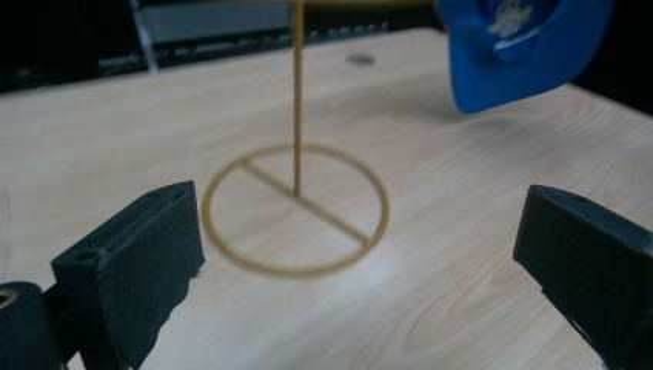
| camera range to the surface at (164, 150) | 13.5 in |
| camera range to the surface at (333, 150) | 14.0 in |
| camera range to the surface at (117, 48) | 66.6 in |
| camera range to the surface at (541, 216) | 3.3 in |
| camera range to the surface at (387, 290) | 9.2 in |
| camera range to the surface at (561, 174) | 13.8 in |
